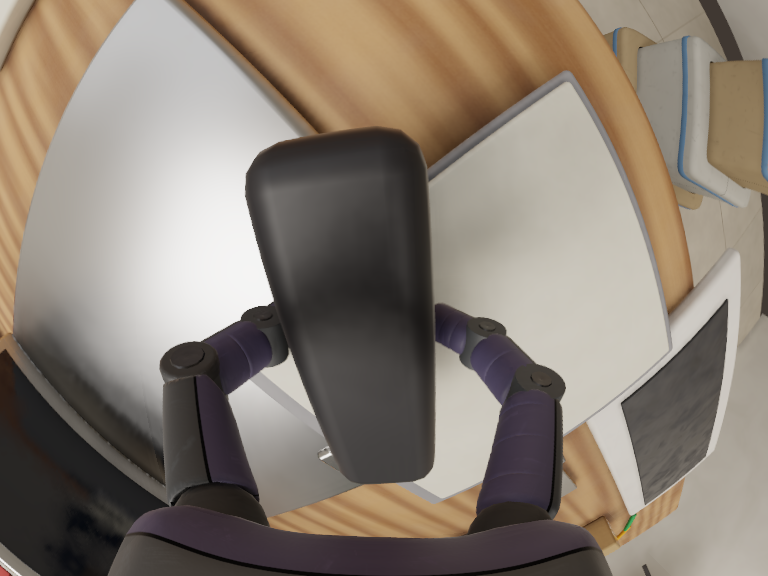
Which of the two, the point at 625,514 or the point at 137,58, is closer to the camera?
the point at 137,58

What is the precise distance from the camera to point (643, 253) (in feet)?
0.557

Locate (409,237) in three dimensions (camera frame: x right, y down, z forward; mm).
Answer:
(6, -12, 77)

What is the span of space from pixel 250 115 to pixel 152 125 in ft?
0.240

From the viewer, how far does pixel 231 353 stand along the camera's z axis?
89 mm

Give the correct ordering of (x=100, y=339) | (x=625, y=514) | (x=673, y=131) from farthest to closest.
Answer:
(x=625, y=514)
(x=673, y=131)
(x=100, y=339)

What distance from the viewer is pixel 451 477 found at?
10.03 inches

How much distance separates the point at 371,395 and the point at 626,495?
611mm

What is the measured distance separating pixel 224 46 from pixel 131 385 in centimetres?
30.2

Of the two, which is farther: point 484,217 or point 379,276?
point 484,217

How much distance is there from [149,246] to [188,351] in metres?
0.152

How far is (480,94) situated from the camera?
163mm

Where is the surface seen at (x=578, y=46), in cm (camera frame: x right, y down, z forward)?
(13.4, -16.6, 14.4)

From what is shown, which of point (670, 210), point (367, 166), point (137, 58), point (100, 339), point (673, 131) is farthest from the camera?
point (673, 131)

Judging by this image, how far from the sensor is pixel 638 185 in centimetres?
18.3

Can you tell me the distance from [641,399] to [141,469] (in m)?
0.624

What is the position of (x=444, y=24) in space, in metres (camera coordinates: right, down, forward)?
(0.037, -0.161, 0.144)

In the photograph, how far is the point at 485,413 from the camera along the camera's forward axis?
220mm

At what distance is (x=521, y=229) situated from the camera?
165 millimetres

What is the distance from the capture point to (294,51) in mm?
150

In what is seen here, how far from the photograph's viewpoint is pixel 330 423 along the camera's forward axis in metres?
0.112

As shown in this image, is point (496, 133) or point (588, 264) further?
point (588, 264)

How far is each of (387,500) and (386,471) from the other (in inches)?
10.52
